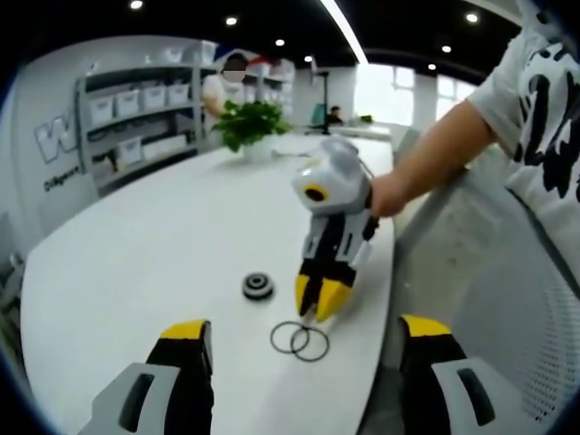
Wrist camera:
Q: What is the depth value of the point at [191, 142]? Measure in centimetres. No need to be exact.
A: Roughly 248 centimetres
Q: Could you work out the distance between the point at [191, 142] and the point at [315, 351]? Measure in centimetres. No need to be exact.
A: Roughly 293 centimetres
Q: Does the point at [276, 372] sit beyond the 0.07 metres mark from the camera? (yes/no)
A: Yes
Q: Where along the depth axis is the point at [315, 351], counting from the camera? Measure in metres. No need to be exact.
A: Roughly 0.19 metres
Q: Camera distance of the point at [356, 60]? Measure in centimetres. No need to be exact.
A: Roughly 374 centimetres
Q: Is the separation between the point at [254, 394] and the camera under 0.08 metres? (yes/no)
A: No
